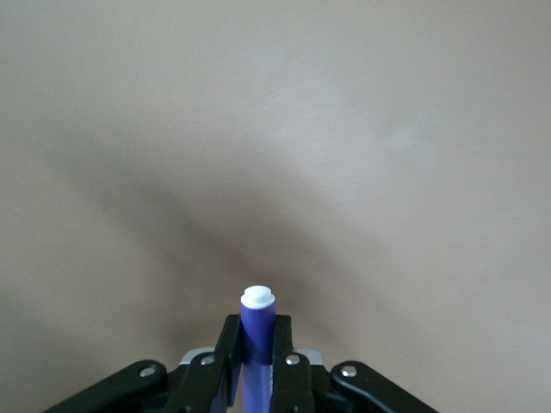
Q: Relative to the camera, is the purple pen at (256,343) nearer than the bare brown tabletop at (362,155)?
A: yes
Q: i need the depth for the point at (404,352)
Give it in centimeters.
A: 21
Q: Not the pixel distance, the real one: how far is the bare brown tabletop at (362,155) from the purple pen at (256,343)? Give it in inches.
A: 5
